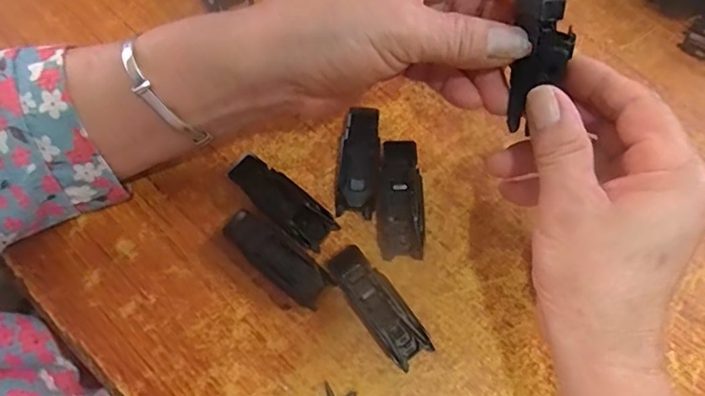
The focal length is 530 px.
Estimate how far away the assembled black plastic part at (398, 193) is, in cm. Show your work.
Edge pixels: (398, 141), (401, 255)
Real span: about 6.5 cm
Span in the image = sqrt((401 - 398)^2 + (255 - 141)^2) = 114 px
Distance = focal length * real span / span in the image = 530 * 6.5 / 114 = 30.2 cm
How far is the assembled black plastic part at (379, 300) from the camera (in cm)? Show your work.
Edge pixels: (338, 251), (415, 354)
Real span: about 6.7 cm
Span in the image = sqrt((415 - 338)^2 + (354 - 251)^2) = 129 px
Distance = focal length * real span / span in the image = 530 * 6.7 / 129 = 27.5 cm
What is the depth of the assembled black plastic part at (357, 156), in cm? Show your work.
Edge pixels: (363, 107), (353, 211)
Real span: about 6.0 cm
Span in the image = sqrt((363 - 353)^2 + (211 - 107)^2) = 104 px
Distance = focal length * real span / span in the image = 530 * 6.0 / 104 = 30.6 cm
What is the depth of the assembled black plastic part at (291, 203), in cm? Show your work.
Edge pixels: (237, 162), (326, 237)
Real span: about 6.5 cm
Span in the image = sqrt((326 - 237)^2 + (237 - 162)^2) = 116 px
Distance = focal length * real span / span in the image = 530 * 6.5 / 116 = 29.7 cm
